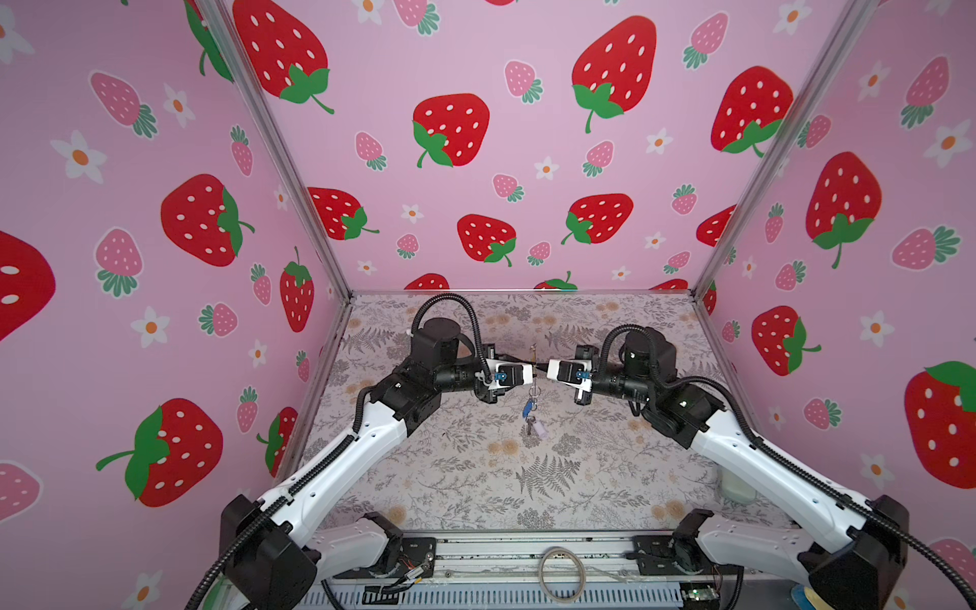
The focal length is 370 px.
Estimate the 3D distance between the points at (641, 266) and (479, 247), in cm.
52.8
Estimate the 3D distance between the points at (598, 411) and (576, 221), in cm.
54.3
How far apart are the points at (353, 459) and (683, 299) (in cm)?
112.8
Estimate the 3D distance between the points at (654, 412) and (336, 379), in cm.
84.4
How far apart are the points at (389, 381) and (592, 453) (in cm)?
56.4
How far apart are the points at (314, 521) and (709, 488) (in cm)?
81.8
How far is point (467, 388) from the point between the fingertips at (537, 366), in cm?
14.1
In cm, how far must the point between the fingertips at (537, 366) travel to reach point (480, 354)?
16.7
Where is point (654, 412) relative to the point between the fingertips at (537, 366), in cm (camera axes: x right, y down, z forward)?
15.9, 5.3, -13.9
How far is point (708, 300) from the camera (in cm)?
123.4
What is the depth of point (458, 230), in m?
1.105
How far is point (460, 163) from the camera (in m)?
0.943
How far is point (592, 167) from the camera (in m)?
0.960
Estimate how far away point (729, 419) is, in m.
0.510
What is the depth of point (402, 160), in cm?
94.3
